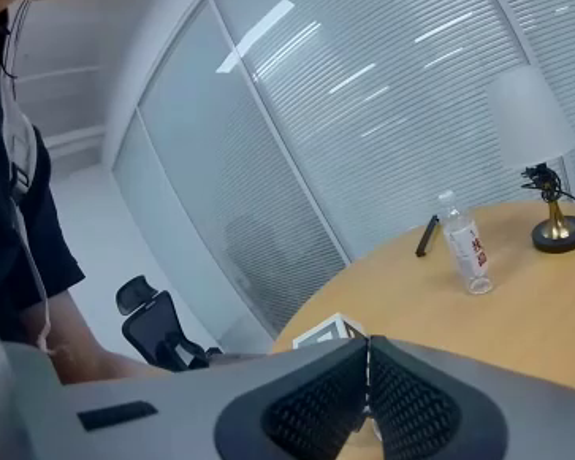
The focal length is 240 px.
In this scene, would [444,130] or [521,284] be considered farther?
[444,130]

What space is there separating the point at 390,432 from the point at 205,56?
1.734 metres

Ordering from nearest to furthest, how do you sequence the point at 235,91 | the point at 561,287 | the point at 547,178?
1. the point at 561,287
2. the point at 547,178
3. the point at 235,91

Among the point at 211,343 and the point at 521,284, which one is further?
the point at 211,343

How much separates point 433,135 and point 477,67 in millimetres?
316

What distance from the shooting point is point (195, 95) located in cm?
144.4

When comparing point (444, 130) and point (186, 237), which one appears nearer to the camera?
point (444, 130)

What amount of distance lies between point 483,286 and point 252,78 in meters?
1.339

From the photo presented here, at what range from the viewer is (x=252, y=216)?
1531mm

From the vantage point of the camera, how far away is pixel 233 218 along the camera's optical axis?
164.0 cm

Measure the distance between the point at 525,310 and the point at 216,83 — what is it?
1.664 meters

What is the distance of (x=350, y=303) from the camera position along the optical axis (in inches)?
27.21

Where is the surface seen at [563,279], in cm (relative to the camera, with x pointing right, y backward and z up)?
(47.1, -23.4, -9.9)

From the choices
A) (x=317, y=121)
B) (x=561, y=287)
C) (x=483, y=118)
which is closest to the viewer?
(x=561, y=287)

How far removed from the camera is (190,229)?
78.64 inches

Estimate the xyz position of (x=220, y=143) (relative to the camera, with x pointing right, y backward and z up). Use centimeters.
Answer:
(-41.6, -145.6, 50.7)

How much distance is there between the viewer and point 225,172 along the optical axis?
1517 mm

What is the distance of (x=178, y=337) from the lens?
5.964 ft

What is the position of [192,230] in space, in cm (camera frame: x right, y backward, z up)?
(-76.3, -199.5, -0.8)

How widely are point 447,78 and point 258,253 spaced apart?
1427mm

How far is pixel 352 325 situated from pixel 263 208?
1.244m

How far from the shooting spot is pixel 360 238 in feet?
3.780

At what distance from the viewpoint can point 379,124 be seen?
2.906ft
